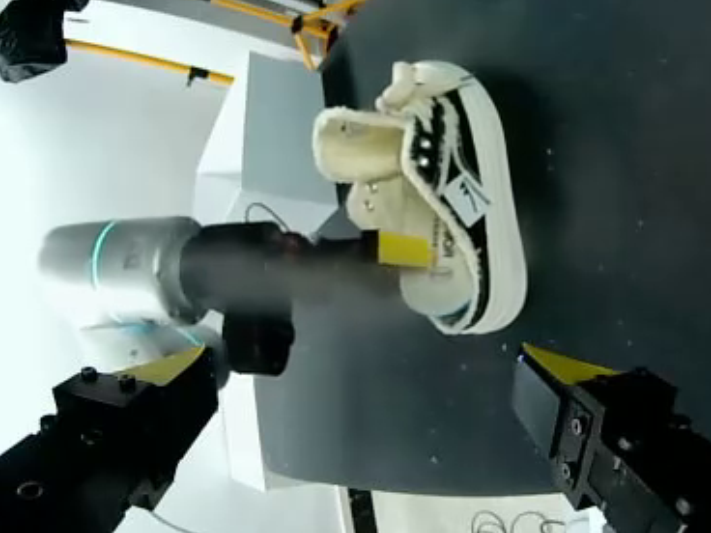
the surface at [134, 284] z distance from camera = 297 mm
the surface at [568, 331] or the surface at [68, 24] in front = the surface at [568, 331]
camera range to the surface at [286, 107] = 590 mm
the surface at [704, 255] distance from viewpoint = 175 mm
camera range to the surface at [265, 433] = 743 mm
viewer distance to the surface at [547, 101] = 279 mm
